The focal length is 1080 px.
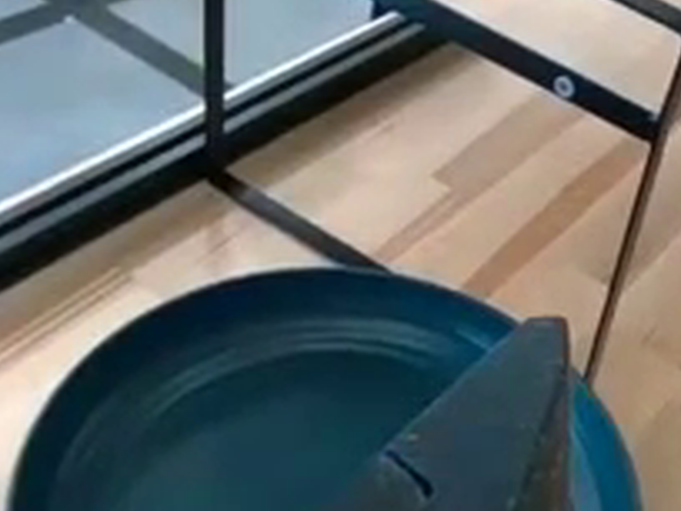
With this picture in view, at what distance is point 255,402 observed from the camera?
16.09 inches

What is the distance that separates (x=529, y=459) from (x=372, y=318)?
356 millimetres

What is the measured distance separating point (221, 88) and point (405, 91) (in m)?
0.138

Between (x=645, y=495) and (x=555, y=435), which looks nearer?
(x=555, y=435)

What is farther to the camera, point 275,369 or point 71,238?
point 71,238

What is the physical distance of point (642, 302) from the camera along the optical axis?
48.3 cm

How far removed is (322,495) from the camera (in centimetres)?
38.4

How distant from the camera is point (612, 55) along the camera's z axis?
1.166 ft

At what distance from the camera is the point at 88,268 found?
47.0 cm

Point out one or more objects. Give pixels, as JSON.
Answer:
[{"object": "black posts", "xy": [645, 188]}]

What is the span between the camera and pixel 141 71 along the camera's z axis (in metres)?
2.139

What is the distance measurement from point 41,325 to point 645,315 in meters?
0.250

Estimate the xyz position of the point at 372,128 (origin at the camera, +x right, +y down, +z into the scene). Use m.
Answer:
(0.018, -0.066, 0.567)

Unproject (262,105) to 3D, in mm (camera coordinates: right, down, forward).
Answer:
(-36, -74, 545)

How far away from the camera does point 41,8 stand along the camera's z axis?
2279mm

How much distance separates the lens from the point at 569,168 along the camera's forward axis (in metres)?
0.555

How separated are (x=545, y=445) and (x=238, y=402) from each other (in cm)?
33.7
